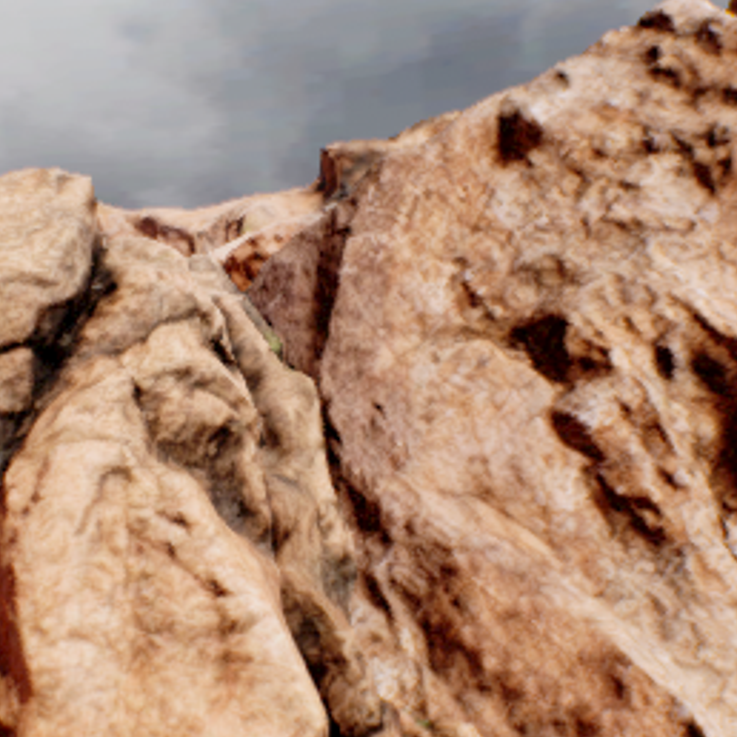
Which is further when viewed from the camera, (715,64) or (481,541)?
(715,64)

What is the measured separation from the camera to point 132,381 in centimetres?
686

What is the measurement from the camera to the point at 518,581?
7600 millimetres

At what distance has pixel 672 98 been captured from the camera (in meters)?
9.39

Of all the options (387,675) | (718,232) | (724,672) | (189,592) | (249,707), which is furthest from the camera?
(718,232)

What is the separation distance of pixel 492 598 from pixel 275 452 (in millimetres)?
2411

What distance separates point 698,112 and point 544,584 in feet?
15.6

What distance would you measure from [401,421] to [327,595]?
1.74 meters

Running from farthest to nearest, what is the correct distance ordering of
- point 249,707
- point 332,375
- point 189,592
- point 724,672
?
point 332,375 > point 724,672 > point 189,592 > point 249,707

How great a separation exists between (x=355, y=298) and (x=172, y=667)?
4.73 meters

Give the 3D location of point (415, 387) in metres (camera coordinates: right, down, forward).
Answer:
(0.38, 0.18, 8.71)

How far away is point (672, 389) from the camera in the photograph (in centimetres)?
804

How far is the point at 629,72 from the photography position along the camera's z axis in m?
9.80

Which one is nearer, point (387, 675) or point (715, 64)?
point (387, 675)

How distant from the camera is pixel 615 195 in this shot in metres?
8.95

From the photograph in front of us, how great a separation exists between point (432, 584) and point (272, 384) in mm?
2430

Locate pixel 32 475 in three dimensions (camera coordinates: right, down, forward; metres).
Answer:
(-2.50, 0.80, 6.47)

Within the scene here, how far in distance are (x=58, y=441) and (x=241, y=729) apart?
2503mm

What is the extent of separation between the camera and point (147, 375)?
6.90 meters

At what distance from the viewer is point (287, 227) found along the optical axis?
70.0 meters

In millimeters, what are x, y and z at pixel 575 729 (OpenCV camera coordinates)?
(1442, 2627, 6950)

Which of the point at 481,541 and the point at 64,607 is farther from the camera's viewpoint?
the point at 481,541

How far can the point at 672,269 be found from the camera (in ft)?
27.2
